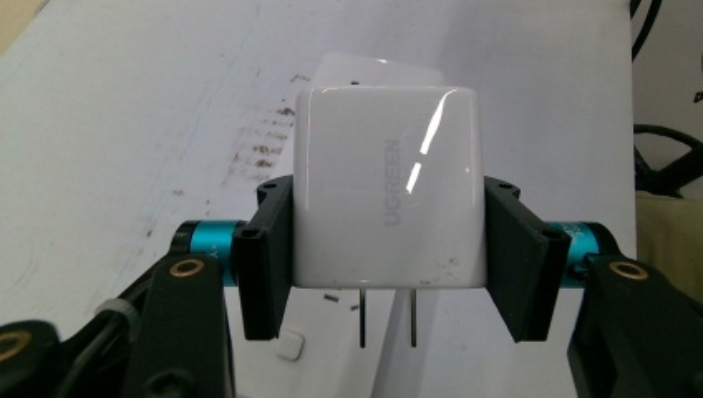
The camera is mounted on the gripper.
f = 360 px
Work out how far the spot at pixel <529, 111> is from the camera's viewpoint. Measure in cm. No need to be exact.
approximately 26 cm
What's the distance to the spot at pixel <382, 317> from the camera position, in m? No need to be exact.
approximately 0.18 m
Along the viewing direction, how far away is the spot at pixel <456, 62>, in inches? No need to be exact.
approximately 11 in
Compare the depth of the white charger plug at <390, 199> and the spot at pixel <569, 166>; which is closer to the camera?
the white charger plug at <390, 199>
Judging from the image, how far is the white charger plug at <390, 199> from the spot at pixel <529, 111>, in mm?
approximately 218 mm
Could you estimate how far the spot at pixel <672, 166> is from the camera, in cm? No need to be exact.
approximately 79 cm
